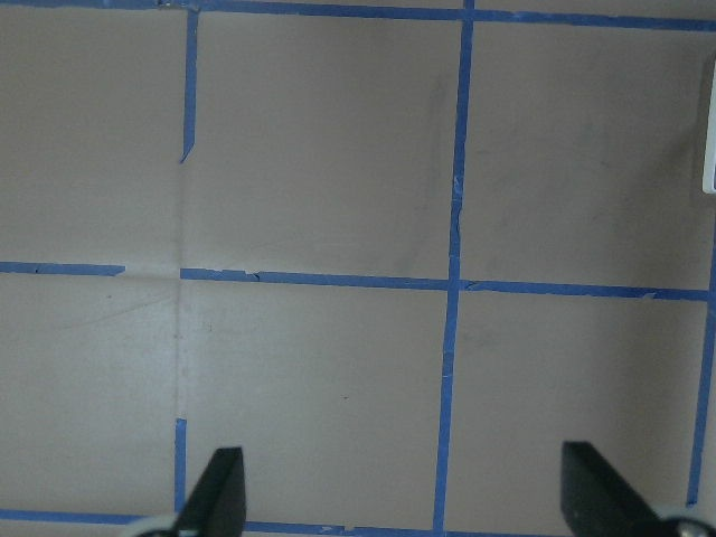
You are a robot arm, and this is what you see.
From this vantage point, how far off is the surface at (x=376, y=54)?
459 millimeters
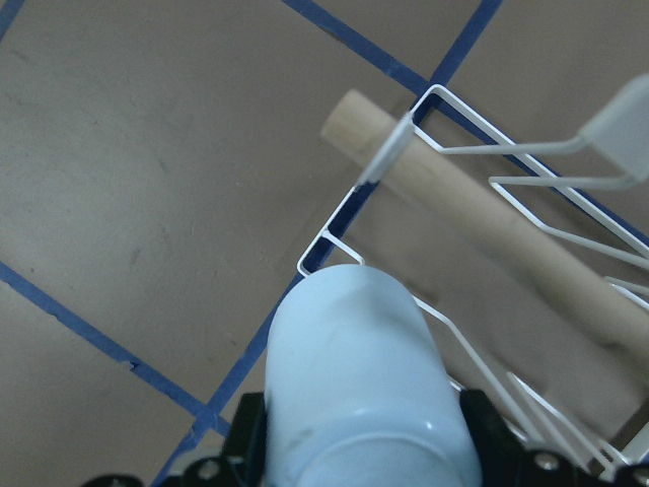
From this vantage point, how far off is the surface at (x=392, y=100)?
275 millimeters
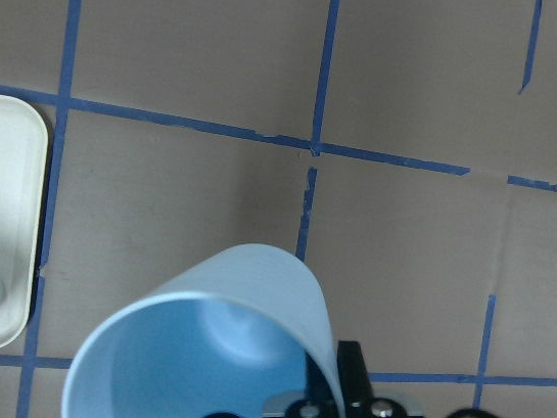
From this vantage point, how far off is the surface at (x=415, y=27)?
502 millimeters
